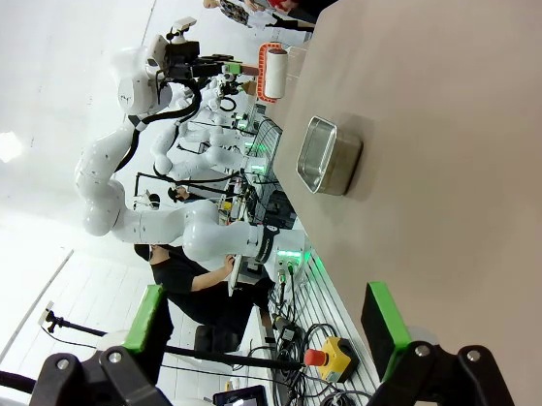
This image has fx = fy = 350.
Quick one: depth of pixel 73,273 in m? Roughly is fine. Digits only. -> 3.4
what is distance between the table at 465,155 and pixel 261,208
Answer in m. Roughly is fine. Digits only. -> 2.0
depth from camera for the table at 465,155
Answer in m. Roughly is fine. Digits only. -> 0.3
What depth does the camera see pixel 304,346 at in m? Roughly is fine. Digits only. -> 1.0
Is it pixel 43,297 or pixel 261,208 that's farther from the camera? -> pixel 43,297
